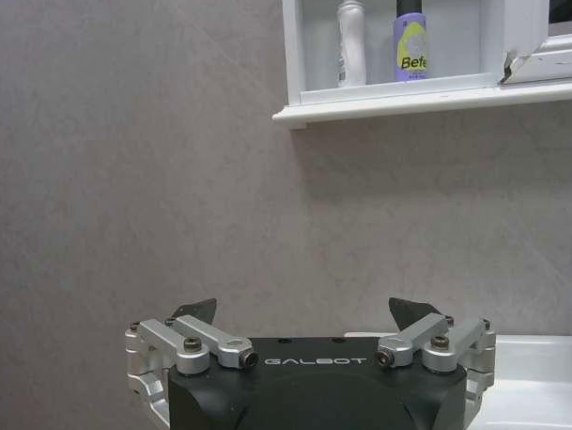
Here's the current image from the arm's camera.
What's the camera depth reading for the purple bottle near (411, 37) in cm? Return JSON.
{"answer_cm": 51.7}
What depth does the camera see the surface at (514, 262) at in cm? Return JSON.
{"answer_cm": 60.8}
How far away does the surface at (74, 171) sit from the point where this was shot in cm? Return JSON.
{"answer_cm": 73.7}
